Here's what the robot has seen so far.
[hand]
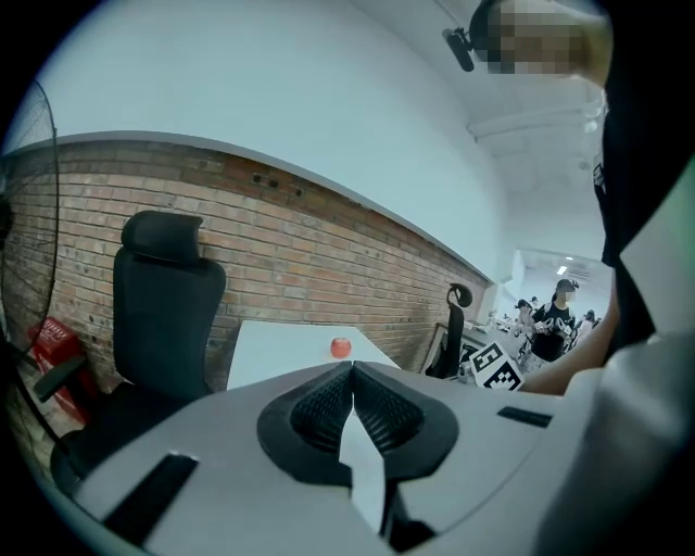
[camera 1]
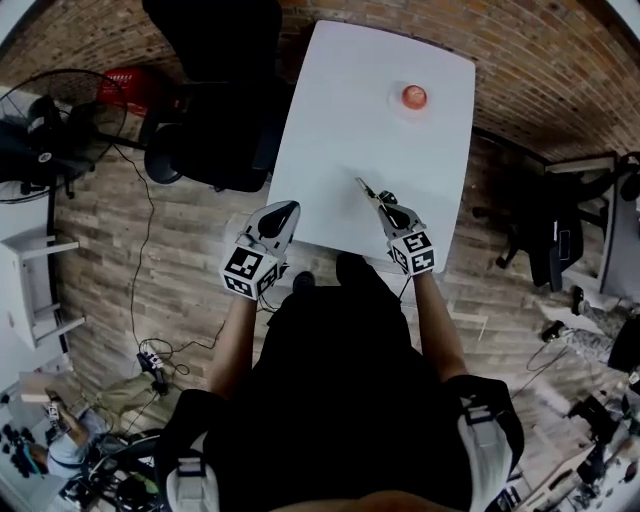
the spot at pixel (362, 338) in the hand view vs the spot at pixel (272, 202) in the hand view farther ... the spot at pixel (362, 338) in the hand view
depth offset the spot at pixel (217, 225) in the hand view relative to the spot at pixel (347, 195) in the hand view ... -18.7cm
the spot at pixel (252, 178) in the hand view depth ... 58.5cm
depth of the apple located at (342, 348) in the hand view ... 59.1cm
